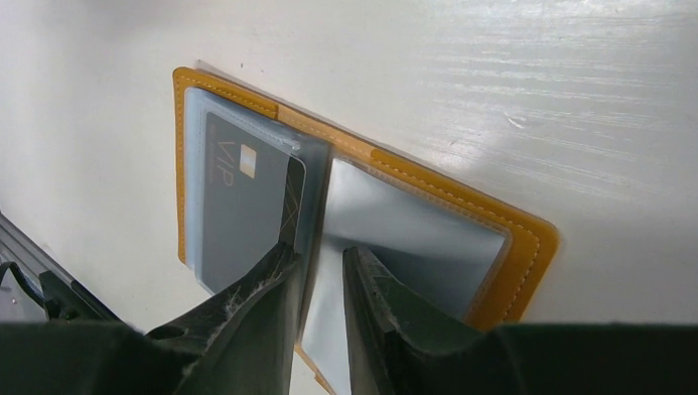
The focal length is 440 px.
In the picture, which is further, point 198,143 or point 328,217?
point 198,143

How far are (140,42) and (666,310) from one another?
23.1cm

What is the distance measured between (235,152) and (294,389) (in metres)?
0.121

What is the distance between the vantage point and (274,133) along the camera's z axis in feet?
0.495

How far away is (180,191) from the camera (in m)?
0.215

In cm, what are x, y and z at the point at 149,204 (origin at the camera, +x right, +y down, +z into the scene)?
(-11.8, 0.4, 25.1)

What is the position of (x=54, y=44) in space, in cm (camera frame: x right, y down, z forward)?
(-19.3, -10.0, 27.4)

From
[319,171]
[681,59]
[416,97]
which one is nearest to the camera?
[681,59]

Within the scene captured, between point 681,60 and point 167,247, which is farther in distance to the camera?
point 167,247

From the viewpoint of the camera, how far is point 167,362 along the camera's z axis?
0.041m

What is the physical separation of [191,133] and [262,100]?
4.0cm

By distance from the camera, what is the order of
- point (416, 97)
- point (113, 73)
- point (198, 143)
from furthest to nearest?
1. point (113, 73)
2. point (198, 143)
3. point (416, 97)

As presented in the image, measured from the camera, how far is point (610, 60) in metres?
0.097

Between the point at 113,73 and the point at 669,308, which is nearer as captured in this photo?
the point at 669,308

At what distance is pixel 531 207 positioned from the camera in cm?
11.6

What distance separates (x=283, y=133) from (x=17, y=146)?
37.5 cm

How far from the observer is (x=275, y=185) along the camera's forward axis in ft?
0.510

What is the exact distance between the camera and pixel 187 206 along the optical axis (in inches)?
7.97

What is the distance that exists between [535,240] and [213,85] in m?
0.135

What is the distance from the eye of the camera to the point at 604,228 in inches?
4.18

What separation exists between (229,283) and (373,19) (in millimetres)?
127

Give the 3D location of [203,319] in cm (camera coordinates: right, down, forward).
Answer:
(-2.7, 2.3, 7.9)

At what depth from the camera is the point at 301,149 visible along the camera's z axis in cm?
14.5
